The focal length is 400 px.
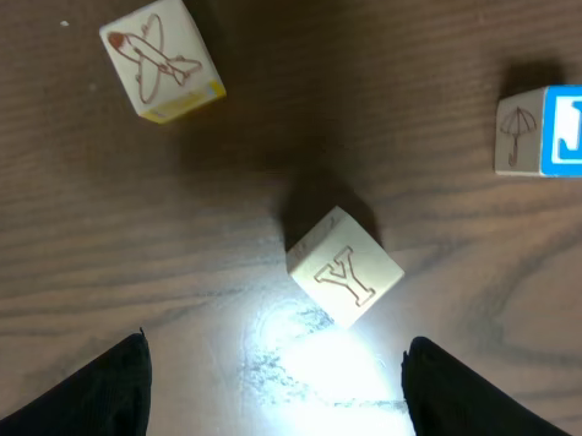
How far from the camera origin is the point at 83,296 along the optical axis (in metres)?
0.170

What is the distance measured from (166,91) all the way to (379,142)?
8.5 cm

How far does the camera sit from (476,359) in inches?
7.01

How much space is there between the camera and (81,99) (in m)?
0.159

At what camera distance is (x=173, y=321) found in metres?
0.172

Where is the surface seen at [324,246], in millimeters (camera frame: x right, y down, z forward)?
(11, 10, 139)

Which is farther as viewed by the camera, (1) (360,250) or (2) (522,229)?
(2) (522,229)

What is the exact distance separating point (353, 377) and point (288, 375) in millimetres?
29

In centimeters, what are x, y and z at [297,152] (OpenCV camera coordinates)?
(0.2, -2.7, 16.4)

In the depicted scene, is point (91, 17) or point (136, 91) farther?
point (91, 17)

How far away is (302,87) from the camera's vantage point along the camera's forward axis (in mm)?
161

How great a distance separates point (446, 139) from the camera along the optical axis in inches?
6.48

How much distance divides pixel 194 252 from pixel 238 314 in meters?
0.033

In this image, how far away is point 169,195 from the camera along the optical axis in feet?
0.542

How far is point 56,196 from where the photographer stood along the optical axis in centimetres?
16.4

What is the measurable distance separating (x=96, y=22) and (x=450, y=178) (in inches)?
6.18

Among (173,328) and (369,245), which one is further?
(173,328)

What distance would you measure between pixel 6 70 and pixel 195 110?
79 mm

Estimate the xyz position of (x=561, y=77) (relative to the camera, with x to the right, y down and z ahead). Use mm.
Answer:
(109, -57, 162)

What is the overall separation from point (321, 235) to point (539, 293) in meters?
0.105

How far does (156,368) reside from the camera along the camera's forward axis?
175mm
